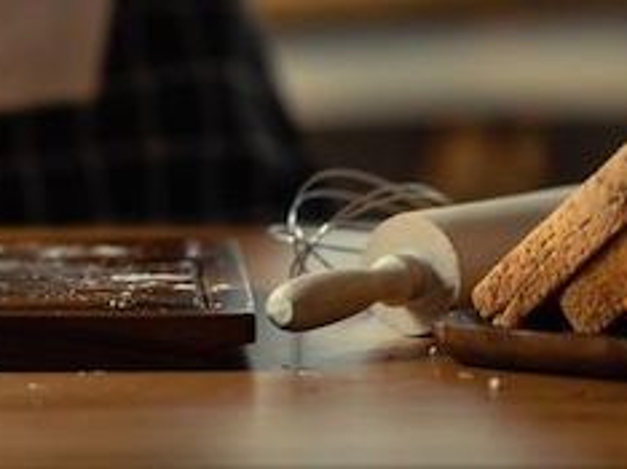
closer to viewer the wooden rolling pin at (x=413, y=263) vs point (x=162, y=52) ... the wooden rolling pin at (x=413, y=263)
point (x=204, y=87) depth value ... 6.9 ft
depth at point (x=6, y=108) ... 6.7 ft
